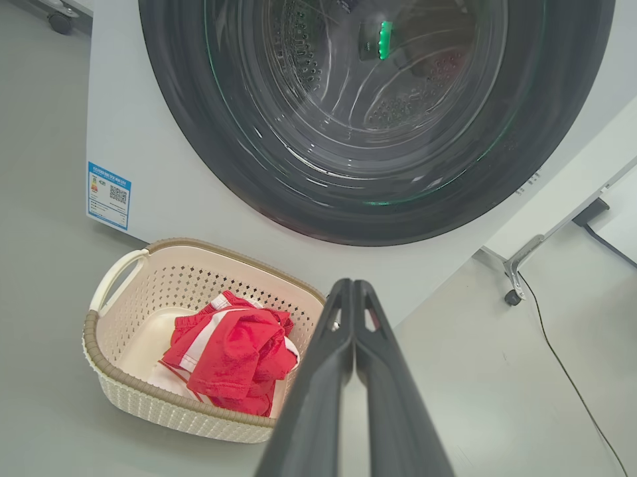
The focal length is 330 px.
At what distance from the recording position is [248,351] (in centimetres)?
40.1

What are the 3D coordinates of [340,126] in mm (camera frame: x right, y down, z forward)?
(31, -155, 456)

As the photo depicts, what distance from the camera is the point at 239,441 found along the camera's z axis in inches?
16.76

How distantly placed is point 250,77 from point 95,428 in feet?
1.516

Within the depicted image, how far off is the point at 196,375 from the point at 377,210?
31.4cm

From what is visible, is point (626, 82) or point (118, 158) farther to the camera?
point (118, 158)

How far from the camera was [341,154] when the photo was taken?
0.465 m

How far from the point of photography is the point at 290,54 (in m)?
0.427

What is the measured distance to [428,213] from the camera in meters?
0.430

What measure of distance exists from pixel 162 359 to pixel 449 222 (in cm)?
41.4

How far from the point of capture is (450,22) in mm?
370

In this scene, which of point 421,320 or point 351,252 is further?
point 421,320

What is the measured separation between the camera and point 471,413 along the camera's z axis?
78.7 centimetres

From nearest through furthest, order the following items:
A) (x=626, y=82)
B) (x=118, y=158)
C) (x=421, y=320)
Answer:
1. (x=626, y=82)
2. (x=118, y=158)
3. (x=421, y=320)

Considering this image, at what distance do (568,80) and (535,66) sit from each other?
0.038 metres

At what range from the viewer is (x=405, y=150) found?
44.6 cm

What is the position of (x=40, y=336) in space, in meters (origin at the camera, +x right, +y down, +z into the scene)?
(-0.337, 0.119, 0.407)

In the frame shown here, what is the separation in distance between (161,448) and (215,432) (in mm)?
69

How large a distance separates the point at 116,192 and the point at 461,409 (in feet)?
2.890

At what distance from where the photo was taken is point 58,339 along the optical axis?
0.414 metres

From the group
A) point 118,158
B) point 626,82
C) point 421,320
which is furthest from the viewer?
point 421,320

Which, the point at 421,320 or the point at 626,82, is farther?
the point at 421,320

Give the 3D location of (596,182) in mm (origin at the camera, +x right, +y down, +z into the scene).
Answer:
(925, -190, 987)
